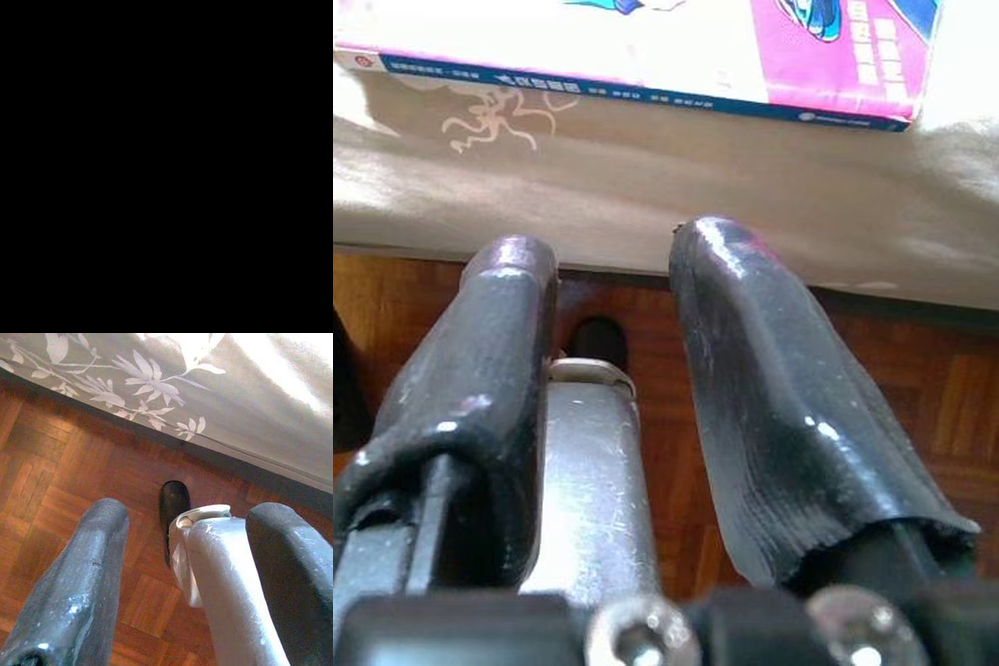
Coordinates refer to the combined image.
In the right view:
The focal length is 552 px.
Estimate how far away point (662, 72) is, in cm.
21.2
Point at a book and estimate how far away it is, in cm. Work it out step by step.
Location: (631, 48)
Opposite edges: (355, 65), (930, 65)
Size in pixels = 930 - 355 = 575 px
True size ~ 22.7 cm
Distance from the camera = focal length * true size / size in pixels = 552 * 22.7 / 575 = 21.8 cm
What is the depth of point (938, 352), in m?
0.73
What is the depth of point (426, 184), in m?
0.25
